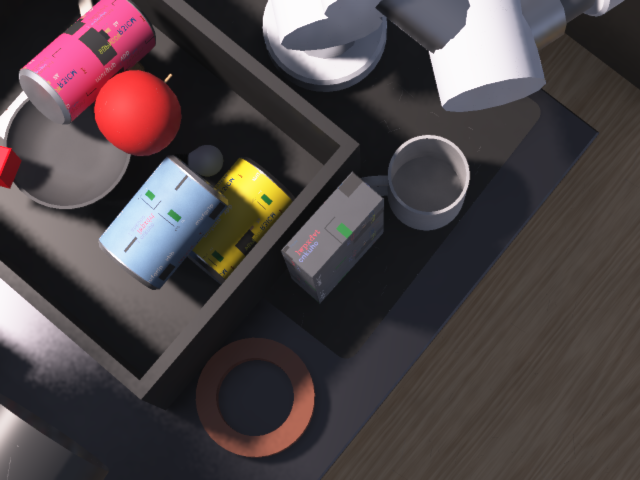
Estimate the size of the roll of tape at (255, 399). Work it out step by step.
Physical size ≈ 11.4 cm
Edge pixels: (255, 338), (255, 456)
Apparent size = 456 − 338 = 118 px
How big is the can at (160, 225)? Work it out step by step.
Physical size ≈ 11.0 cm
Edge pixels: (124, 270), (200, 177)
Apparent size = √((200 − 124)² + (270 − 177)²) = 120 px
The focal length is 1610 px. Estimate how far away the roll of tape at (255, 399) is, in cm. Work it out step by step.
Distance from the camera = focal length × physical size ÷ apparent size = 1610 × 11.4 ÷ 118 = 155.5 cm
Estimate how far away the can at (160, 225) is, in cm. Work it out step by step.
Distance from the camera = focal length × physical size ÷ apparent size = 1610 × 11.0 ÷ 120 = 147.6 cm
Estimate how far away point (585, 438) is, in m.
2.495
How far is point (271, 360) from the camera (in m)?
1.566
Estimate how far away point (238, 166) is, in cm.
155.7
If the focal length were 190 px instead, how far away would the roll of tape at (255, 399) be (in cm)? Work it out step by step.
Distance from the camera = focal length × physical size ÷ apparent size = 190 × 11.4 ÷ 118 = 18.4 cm
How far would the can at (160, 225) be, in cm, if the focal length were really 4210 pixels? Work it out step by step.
Distance from the camera = focal length × physical size ÷ apparent size = 4210 × 11.0 ÷ 120 = 385.9 cm
